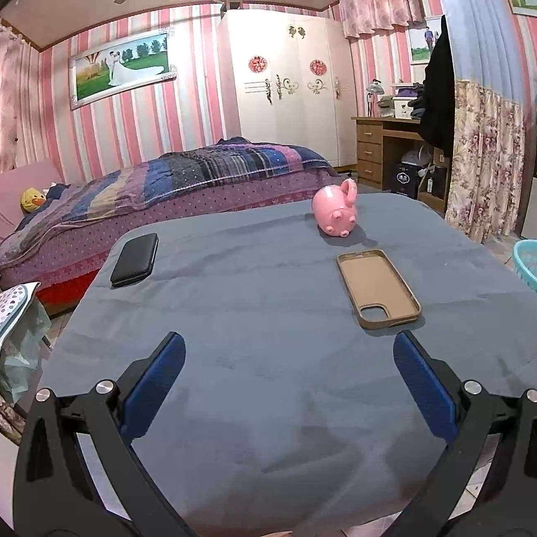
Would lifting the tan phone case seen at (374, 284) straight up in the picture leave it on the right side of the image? yes
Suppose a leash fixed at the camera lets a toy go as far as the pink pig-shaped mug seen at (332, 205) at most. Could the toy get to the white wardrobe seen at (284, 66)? no
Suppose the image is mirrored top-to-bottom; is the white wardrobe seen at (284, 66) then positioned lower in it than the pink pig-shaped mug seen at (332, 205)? yes
